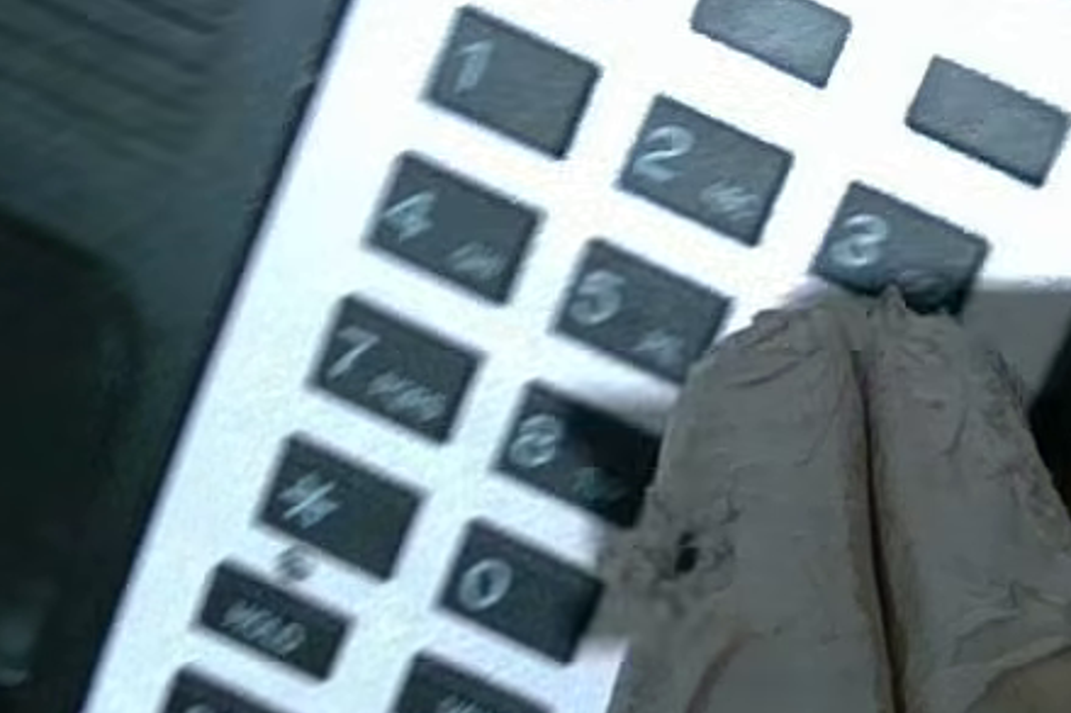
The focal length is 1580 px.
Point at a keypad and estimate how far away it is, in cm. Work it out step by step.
Pixel: (704, 164)
Edges: (636, 138), (773, 201)
Size in the image = √((773 − 636)² + (201 − 138)²) = 151 px
Actual size ≈ 1.4 cm
Distance = focal length × actual size / size in the image = 1580 × 1.4 / 151 = 14.6 cm
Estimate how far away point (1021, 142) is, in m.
0.14
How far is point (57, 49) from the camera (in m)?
0.15
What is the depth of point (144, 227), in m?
0.15
